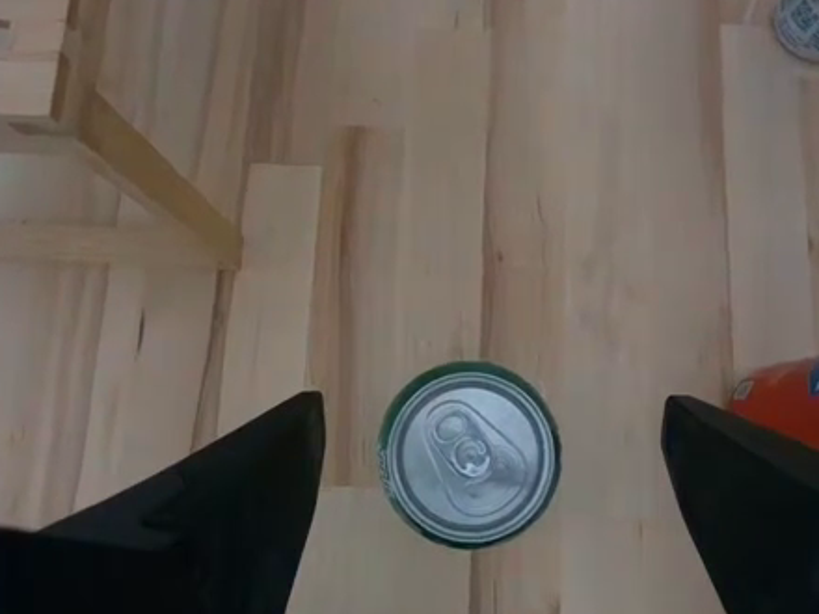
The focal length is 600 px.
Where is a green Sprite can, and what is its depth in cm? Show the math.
Location: (469, 447)
Edge pixels: (469, 363), (469, 547)
Size in pixels = 547 - 363 = 184 px
Actual size ~ 5.9 cm
Depth = focal length * actual size / size in pixels = 600 * 5.9 / 184 = 19.2 cm
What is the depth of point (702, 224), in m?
0.340
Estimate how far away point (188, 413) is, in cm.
31.7
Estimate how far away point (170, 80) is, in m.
0.350
